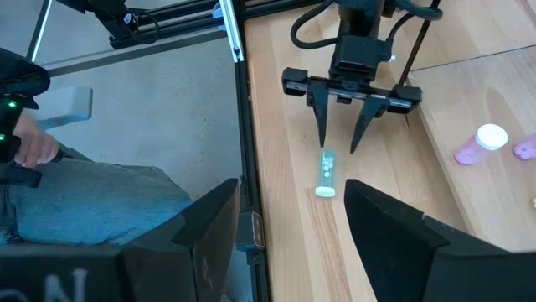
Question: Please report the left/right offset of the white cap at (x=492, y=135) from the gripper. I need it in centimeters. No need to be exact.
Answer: Estimate: 22 centimeters to the right.

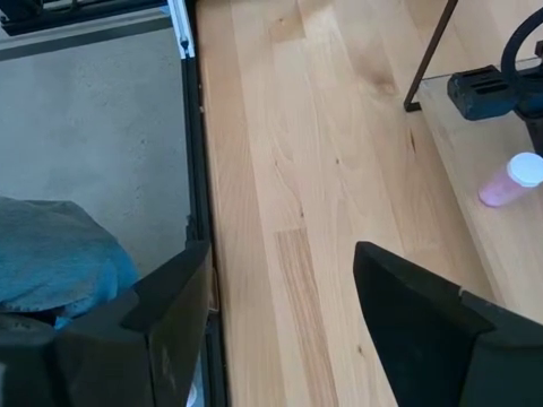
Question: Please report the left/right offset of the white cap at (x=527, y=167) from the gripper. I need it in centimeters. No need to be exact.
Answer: Estimate: 20 centimeters to the right.

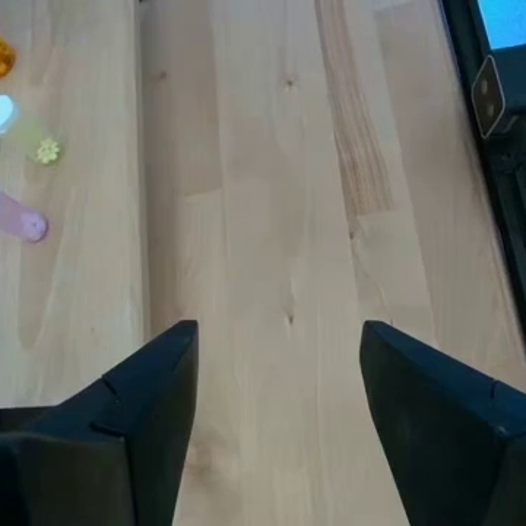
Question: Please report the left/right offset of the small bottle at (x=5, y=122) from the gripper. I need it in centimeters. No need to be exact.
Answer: Estimate: 17 centimeters to the left.

